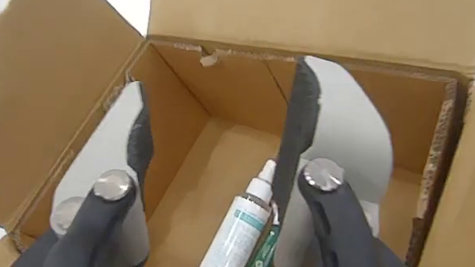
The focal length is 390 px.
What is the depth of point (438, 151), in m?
0.214
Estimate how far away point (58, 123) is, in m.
0.349
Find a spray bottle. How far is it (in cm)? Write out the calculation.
Location: (237, 237)
Edges: (225, 216), (260, 234)
Size in pixels = √((260 - 225)² + (234 - 216)²) = 39 px
Physical size ≈ 3.8 cm
Depth = focal length × physical size / size in pixels = 390 × 3.8 / 39 = 38.0 cm
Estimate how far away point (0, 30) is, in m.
0.320
